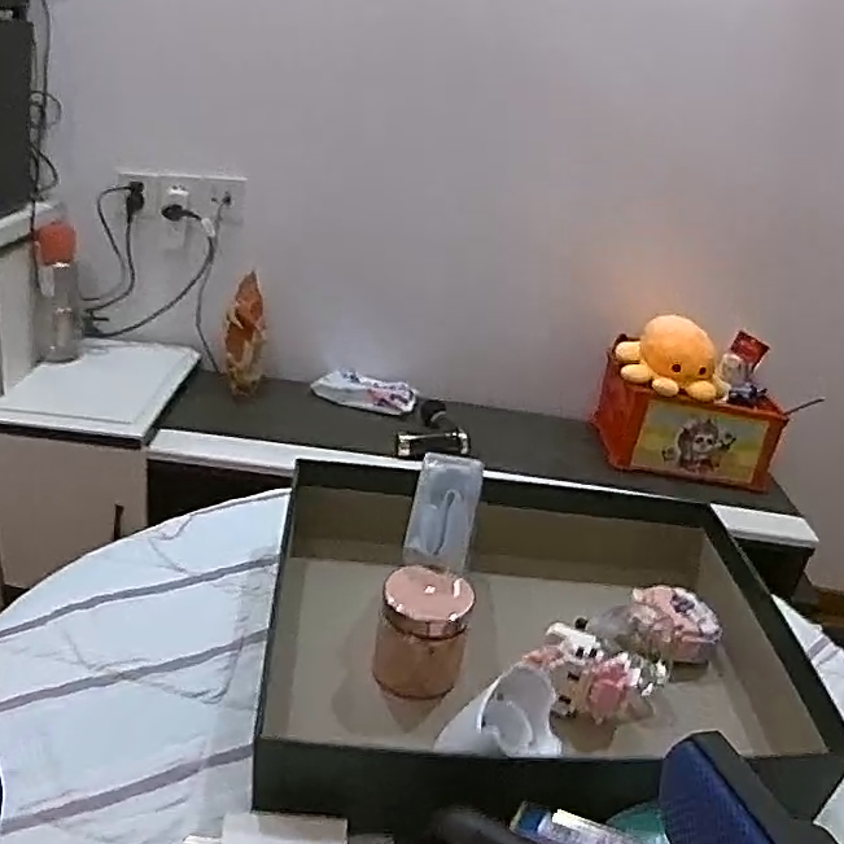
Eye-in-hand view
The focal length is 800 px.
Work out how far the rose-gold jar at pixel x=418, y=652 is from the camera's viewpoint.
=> 381 millimetres
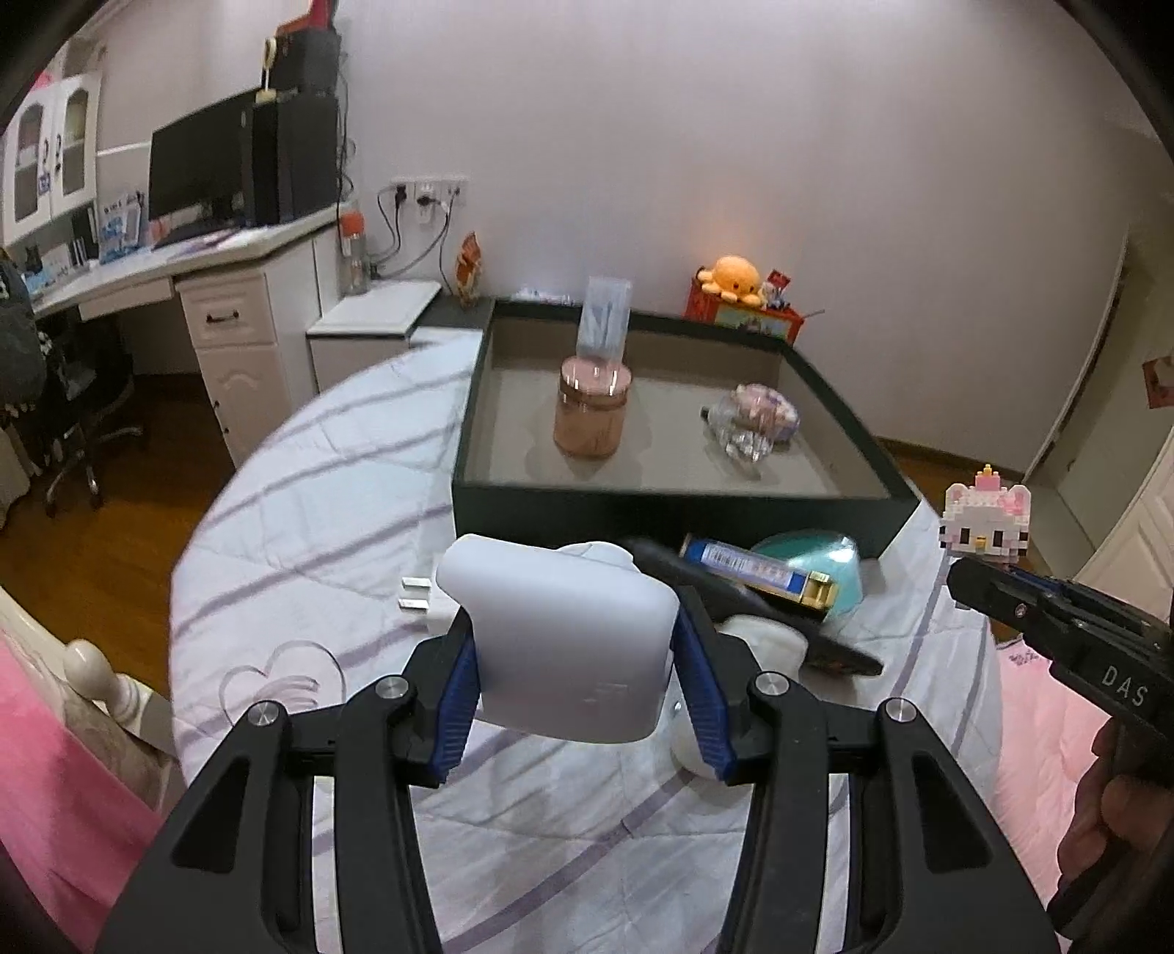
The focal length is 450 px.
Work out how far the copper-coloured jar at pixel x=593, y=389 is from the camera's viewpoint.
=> 267 millimetres
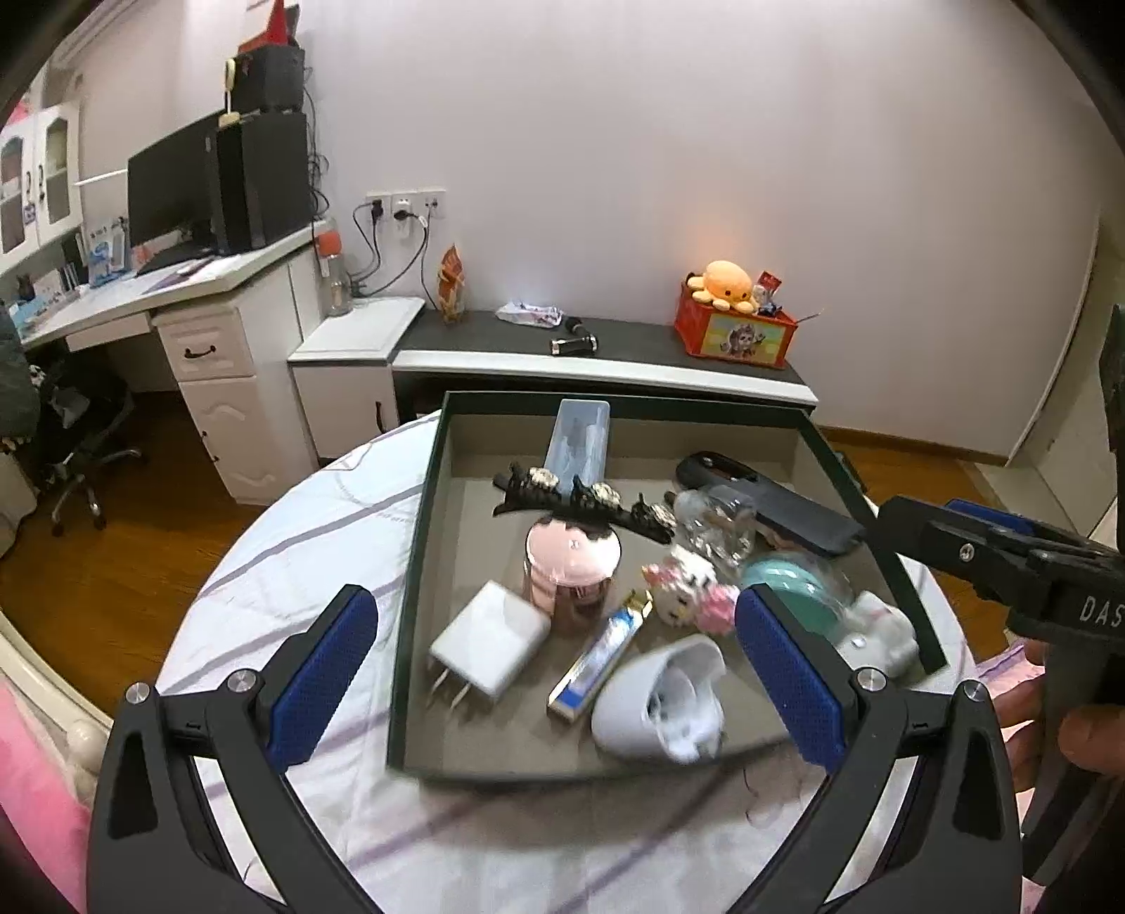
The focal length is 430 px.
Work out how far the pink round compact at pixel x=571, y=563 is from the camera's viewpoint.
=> 194 millimetres
